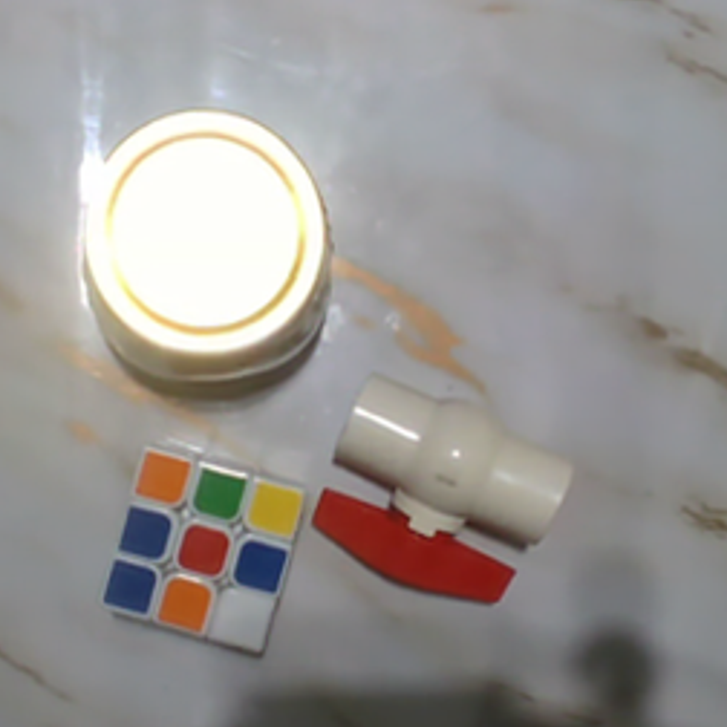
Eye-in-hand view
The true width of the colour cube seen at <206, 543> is 5.4 cm.
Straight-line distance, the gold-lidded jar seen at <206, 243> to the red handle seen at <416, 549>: 14.1 cm.
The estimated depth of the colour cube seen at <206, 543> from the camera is 41.4 cm.
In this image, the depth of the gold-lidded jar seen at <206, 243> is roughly 37.9 cm.
